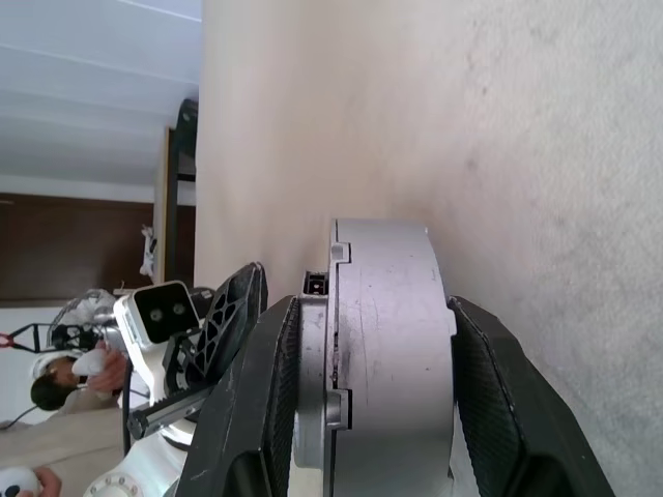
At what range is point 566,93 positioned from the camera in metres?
0.102

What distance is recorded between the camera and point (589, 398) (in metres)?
0.094

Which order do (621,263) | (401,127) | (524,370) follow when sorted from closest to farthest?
(524,370)
(621,263)
(401,127)

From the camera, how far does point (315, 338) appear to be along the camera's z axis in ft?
0.283

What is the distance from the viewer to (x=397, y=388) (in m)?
0.076

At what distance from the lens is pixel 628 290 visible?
8.8 cm

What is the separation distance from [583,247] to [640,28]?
0.049 m

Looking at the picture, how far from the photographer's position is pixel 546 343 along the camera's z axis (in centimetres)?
10.4

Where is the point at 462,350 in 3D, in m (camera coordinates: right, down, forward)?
(0.028, 0.021, 0.083)

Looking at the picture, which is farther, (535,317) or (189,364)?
(189,364)

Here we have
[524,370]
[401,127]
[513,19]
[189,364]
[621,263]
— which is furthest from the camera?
[189,364]

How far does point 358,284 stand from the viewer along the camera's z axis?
3.45 inches

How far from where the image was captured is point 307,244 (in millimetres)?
255

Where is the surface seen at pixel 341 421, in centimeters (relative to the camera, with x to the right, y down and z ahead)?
(0.3, 3.3, 7.6)

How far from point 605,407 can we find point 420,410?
0.161 ft

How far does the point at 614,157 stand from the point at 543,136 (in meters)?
0.020

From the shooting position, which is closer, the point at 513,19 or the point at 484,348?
the point at 484,348

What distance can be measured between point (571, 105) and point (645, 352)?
60 millimetres

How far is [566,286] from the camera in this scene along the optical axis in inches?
3.94

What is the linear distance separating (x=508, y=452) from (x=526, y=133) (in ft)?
0.276

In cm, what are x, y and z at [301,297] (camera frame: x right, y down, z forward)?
(-0.5, 1.2, 9.4)

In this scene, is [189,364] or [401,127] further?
[189,364]

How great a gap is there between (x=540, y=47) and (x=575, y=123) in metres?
0.026
